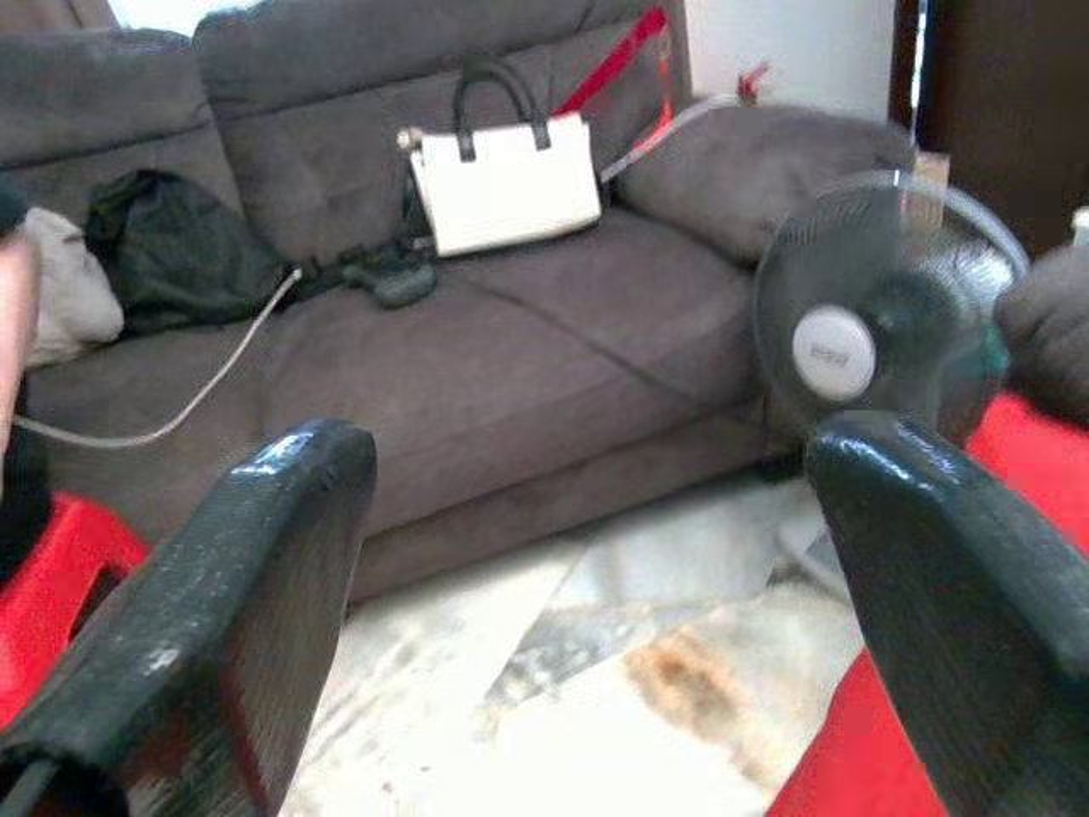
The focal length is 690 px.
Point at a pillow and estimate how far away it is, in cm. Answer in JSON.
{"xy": [1042, 315], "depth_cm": 50.5}
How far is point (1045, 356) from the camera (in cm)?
50.3
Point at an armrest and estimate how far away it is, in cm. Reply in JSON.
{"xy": [228, 596], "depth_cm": 6.0}
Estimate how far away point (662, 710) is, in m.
0.875
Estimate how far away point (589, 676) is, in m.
0.934
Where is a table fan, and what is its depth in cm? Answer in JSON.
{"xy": [882, 279], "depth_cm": 73.1}
